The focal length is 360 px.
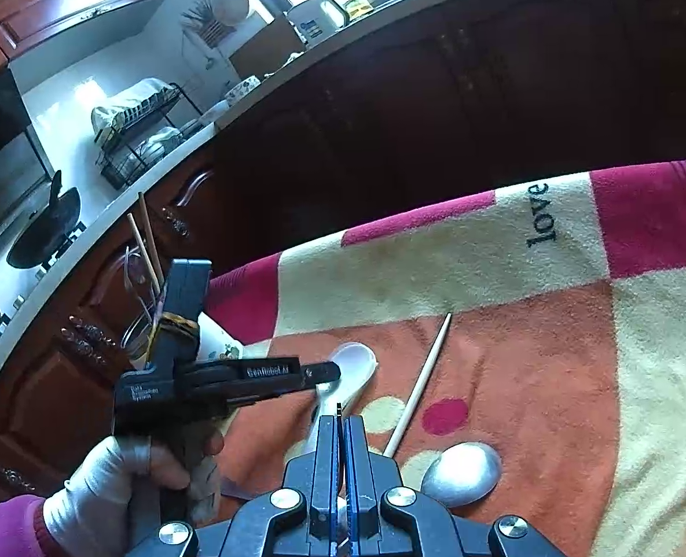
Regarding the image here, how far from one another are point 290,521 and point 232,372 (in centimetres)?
13.8

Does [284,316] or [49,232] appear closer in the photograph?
[284,316]

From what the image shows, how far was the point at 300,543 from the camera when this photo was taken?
61mm

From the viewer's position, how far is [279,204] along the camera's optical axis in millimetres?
1278

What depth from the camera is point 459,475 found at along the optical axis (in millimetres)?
173

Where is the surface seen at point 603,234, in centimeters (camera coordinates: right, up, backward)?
(19.2, 4.1, -21.3)

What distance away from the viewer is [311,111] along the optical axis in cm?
96.6

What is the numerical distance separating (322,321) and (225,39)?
65.69 inches

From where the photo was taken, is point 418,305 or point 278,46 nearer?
point 418,305

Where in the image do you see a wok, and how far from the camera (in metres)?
(46, 233), 0.781 metres

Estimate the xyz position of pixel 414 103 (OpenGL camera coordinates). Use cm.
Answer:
(18.5, 46.5, -84.8)

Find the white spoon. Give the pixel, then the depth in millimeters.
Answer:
[358, 360], 302 millimeters

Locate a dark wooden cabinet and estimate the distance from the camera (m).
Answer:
[445, 100], 0.807 m

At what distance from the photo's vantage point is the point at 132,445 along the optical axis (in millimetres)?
167

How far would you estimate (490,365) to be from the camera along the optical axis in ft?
0.75

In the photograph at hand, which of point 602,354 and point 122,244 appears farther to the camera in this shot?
point 122,244

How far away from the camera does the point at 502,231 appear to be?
267mm

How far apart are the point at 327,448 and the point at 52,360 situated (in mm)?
892

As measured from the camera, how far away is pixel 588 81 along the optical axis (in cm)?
59.3

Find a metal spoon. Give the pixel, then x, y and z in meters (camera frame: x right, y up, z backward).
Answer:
[462, 473], at (0.070, -0.108, -0.173)

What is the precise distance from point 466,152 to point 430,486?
0.90 m
